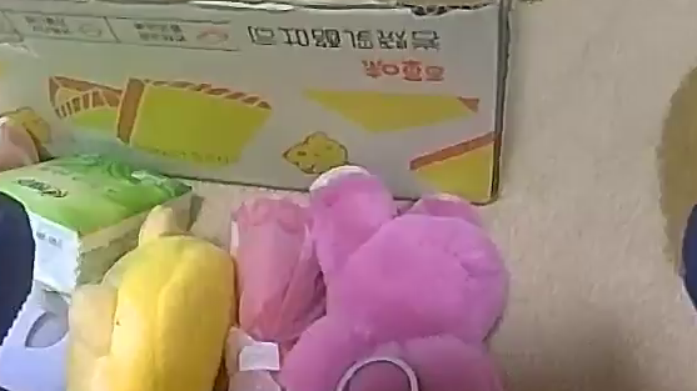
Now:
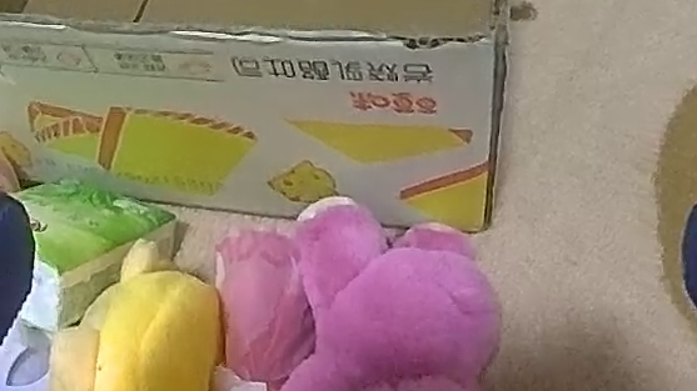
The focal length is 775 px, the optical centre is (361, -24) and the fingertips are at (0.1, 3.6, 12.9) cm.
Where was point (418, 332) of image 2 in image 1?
[427, 294]
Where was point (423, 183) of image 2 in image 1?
[432, 152]
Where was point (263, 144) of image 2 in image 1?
[277, 114]
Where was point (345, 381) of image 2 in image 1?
[356, 340]
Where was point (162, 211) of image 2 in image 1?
[178, 183]
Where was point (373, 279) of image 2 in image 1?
[383, 243]
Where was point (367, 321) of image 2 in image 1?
[377, 283]
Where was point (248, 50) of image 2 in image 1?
[264, 19]
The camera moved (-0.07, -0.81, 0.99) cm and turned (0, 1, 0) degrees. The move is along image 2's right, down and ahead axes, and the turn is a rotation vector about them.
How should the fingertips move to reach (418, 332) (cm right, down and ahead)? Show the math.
In image 1: (427, 294)
Lens distortion: too large to triangulate
Depth: about 19.7 cm
Right of the camera: about 1.6 cm
Down from the camera: about 9.8 cm
From the fingertips = (right, down, depth) - fingertips = (1.6, 9.8, 19.7) - (0.1, 3.6, 12.9) = (1.5, 6.2, 6.8) cm
If I closed now, would that point be between the fingertips? no
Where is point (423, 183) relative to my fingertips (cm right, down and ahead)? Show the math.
In image 1: (432, 152)
Lens distortion: small
Corrected for the turn = (432, 152) rotated by (0, -1, 0) degrees = (418, 152)
Shift in y = 152 - 183 = -31 px
Pixels from centre = 152 - (-24) = 176 px
Depth = (focal length * move down - pixels from centre * move ahead) / shift = (775 * (-0.81) - 176 * 0.99) / (-31) = (-627.75 - 174.24) / (-31) = -801.99 / (-31) = 25.9 cm
Right of the camera: about 2.1 cm
Down from the camera: about 7.1 cm
From the fingertips = (right, down, depth) - fingertips = (2.1, 7.1, 25.9) - (0.1, 3.6, 12.9) = (2.0, 3.5, 13.0) cm
If I closed now, would that point be between the fingertips? no
